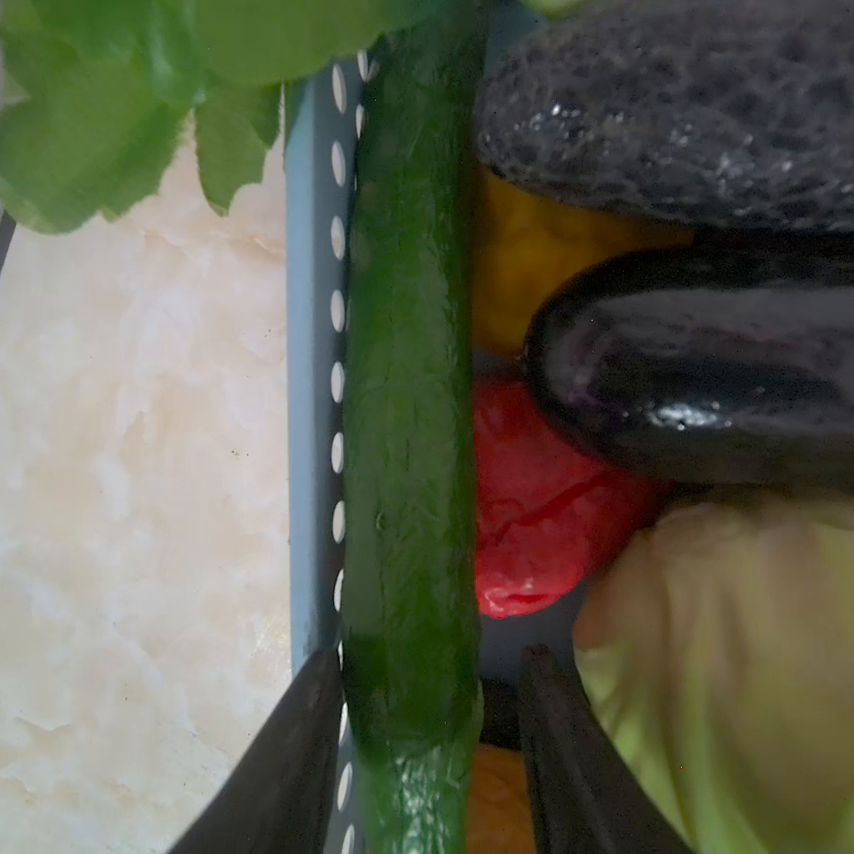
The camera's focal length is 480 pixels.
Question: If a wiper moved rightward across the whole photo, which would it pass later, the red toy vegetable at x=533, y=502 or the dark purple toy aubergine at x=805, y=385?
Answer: the dark purple toy aubergine

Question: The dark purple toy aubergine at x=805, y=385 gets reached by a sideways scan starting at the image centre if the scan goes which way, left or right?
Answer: right

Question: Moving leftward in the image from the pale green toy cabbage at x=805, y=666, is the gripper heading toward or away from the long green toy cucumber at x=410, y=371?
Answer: toward

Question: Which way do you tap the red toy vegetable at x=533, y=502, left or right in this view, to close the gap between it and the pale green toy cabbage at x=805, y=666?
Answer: right

